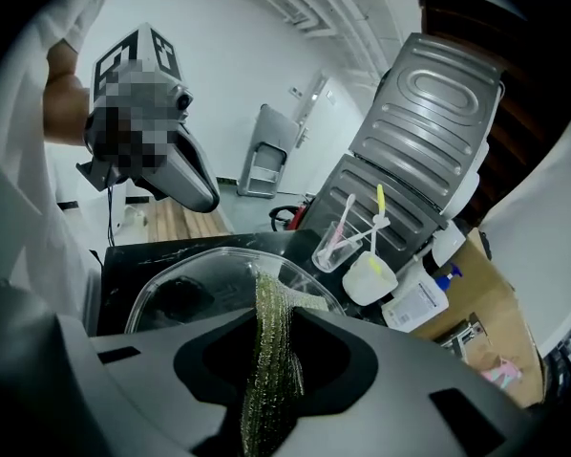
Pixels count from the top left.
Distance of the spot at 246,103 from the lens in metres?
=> 1.33 metres
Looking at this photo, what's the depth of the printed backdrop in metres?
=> Not in this picture
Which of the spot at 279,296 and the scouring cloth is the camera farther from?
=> The spot at 279,296
